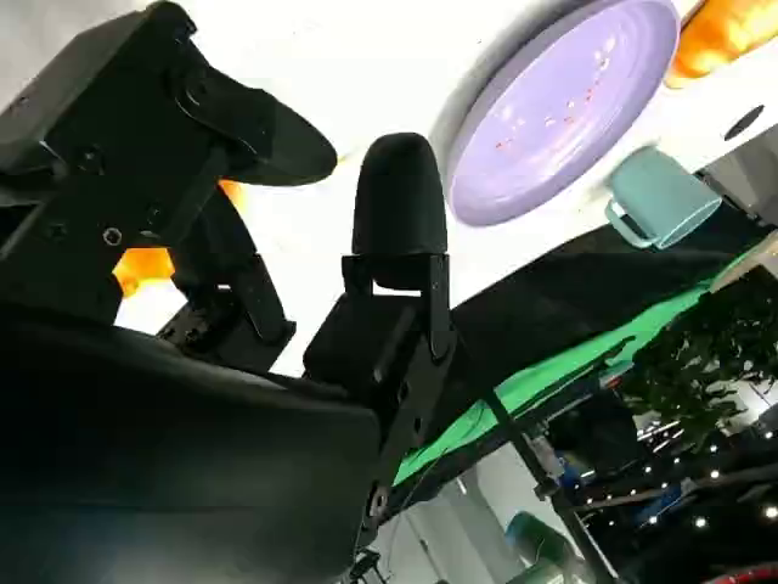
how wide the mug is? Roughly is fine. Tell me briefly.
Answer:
About 116 mm across.
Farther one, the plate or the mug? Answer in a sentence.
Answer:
The mug sits farther back.
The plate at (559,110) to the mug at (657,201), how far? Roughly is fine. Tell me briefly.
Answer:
Just about 212 mm.
